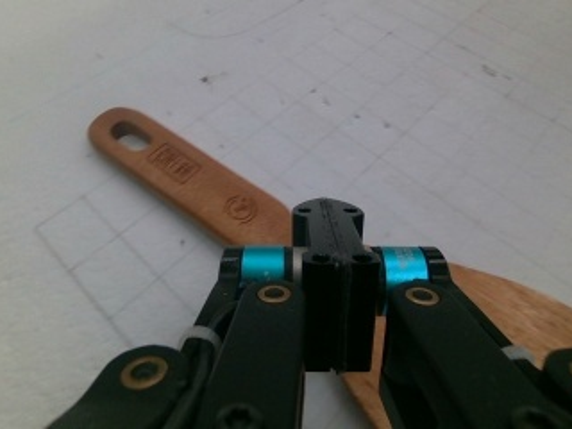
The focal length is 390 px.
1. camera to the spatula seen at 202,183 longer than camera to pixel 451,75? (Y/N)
N
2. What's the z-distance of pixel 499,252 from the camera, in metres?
about 0.146 metres
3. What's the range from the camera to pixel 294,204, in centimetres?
about 15.3 centimetres
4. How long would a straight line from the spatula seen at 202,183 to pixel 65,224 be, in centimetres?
about 5.3 centimetres
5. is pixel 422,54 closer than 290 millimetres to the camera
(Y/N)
Y
